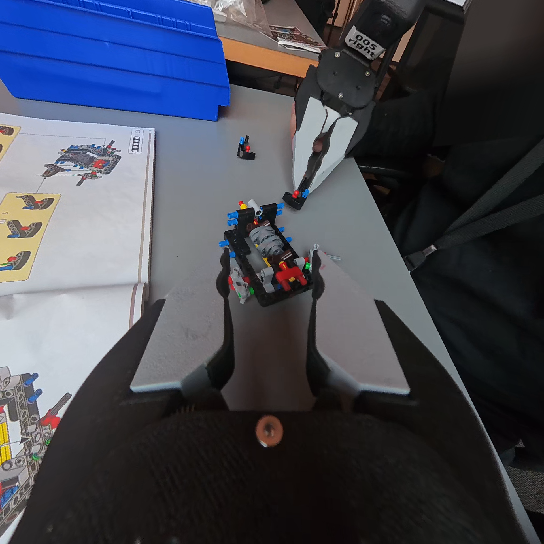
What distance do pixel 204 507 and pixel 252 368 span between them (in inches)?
4.97

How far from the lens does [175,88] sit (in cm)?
32.6

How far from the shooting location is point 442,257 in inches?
10.36

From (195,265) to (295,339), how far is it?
0.11m

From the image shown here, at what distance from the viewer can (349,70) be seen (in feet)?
0.84

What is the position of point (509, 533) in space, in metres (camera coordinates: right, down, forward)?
(0.042, 0.046, 0.040)

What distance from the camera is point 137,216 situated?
0.717ft

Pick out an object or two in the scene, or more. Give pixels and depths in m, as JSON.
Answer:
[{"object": "beam", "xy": [294, 200], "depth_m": 0.255}, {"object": "partly built lego chassis", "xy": [266, 250], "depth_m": 0.200}, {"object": "open instruction booklet", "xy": [88, 206], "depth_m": 0.214}, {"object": "grey table", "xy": [188, 206], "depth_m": 0.247}]

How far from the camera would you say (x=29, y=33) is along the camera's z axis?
257mm

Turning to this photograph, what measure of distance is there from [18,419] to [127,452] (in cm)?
12.9

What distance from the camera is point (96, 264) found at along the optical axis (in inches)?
7.17

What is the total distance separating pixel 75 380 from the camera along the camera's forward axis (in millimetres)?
129

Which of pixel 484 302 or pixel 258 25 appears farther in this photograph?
pixel 258 25

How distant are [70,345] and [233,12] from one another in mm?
676

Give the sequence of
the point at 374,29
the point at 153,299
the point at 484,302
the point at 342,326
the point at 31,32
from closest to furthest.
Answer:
the point at 342,326 < the point at 153,299 < the point at 374,29 < the point at 484,302 < the point at 31,32

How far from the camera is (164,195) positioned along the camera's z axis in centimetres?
25.1

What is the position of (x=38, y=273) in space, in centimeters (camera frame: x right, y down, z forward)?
(-17.2, 0.1, 16.8)

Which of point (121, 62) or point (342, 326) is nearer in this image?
point (342, 326)
